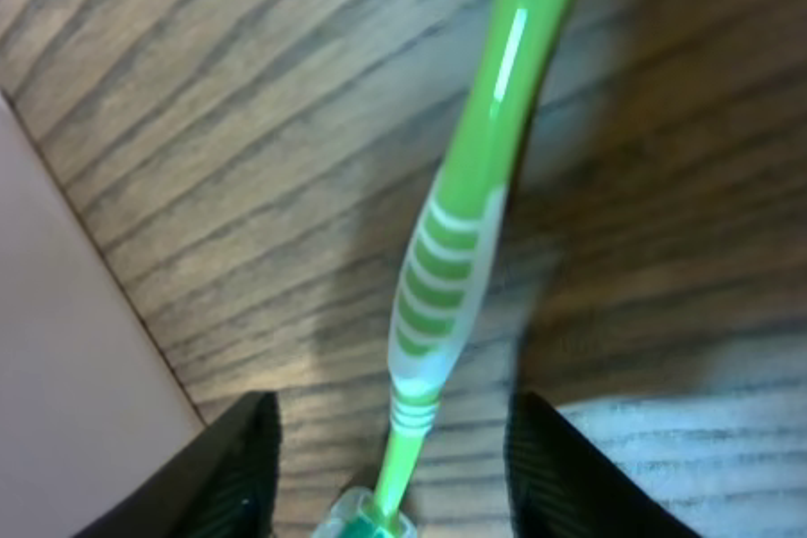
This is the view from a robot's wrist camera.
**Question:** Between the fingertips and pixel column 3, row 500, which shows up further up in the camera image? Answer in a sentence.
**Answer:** The fingertips are further up in the camera image.

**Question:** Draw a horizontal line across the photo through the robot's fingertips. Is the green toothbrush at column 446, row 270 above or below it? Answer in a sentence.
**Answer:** In the photo, the green toothbrush at column 446, row 270 is above the robot's fingertips.

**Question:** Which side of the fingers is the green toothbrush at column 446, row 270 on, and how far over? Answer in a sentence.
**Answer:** The lateral shift required before the jaws line up with the green toothbrush is 1.0 cm to the right.

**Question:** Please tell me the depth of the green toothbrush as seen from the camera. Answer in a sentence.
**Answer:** The green toothbrush is at a depth of 8.6 cm.

